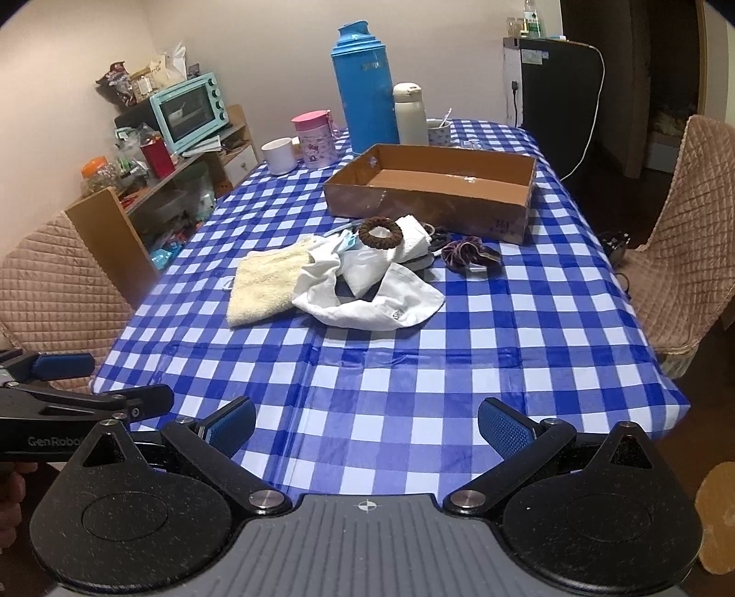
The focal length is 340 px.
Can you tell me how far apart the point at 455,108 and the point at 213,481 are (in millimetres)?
1555

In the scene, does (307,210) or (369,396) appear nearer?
(369,396)

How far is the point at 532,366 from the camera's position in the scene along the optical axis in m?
0.322

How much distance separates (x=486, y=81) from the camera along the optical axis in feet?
3.648

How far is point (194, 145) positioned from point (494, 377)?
1.465m

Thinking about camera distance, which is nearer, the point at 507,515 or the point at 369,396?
the point at 507,515

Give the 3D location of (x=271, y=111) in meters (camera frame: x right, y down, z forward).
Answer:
(-0.451, -0.980, 1.374)

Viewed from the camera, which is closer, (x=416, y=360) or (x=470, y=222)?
(x=416, y=360)

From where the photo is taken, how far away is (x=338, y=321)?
38.1 cm

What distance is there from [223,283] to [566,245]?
21.05 inches

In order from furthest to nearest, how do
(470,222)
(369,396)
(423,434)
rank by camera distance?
(470,222), (369,396), (423,434)

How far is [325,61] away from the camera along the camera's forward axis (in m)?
1.170

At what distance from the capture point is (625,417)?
257mm

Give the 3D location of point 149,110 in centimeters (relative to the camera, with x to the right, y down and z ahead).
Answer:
(-84.4, -80.3, 94.8)

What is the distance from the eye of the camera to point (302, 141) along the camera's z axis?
2.493 feet

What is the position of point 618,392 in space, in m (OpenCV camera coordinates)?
(0.258, 0.077, 0.276)

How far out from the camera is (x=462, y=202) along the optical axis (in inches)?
17.87

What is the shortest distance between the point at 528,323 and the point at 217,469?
1.203 feet

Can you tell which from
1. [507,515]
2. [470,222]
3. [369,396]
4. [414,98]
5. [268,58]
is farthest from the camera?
[268,58]

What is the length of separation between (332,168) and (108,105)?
1192mm

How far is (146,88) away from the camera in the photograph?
0.918 meters

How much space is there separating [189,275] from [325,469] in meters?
0.452

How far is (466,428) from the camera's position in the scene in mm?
293
